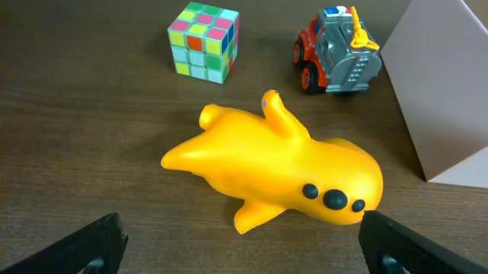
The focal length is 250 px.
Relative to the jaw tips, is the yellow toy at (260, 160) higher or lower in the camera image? The yellow toy at (260, 160) is higher in the camera image.
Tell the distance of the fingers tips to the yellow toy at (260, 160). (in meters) Around 0.065 meters, I'd say.
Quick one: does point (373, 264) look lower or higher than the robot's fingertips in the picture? Point (373, 264) is lower in the picture.
